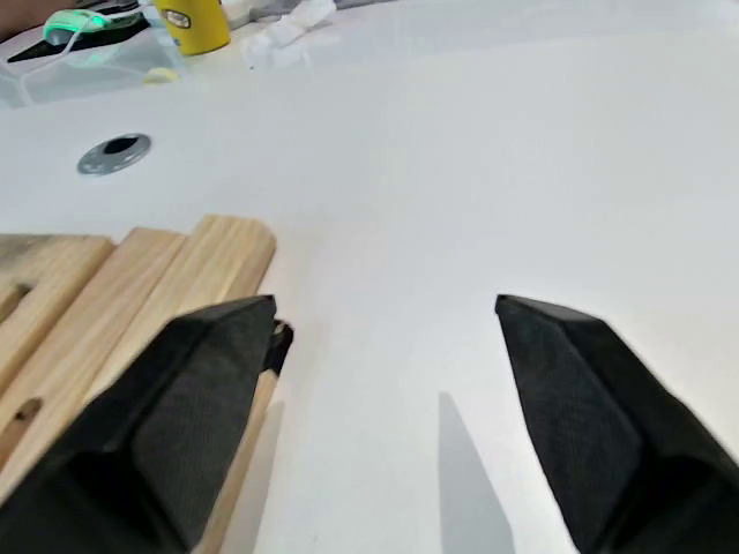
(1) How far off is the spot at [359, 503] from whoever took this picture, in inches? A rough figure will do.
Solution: Roughly 4in
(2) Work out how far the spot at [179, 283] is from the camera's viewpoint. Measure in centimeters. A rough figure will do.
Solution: Roughly 16cm
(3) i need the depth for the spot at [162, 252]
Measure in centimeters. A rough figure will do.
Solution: Roughly 17cm
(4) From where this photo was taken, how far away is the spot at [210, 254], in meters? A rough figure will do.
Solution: Roughly 0.17m
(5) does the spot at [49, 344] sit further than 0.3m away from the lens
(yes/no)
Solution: No
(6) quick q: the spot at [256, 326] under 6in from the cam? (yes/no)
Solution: Yes
